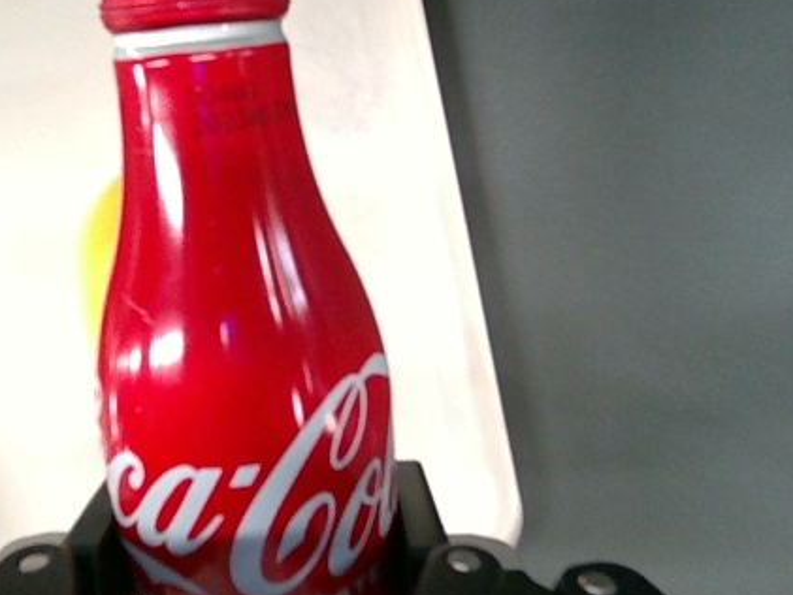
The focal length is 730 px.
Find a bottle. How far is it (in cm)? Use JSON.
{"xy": [245, 375], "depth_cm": 10.3}
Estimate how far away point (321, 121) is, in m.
0.265
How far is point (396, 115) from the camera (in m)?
0.257
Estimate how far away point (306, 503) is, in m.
0.107
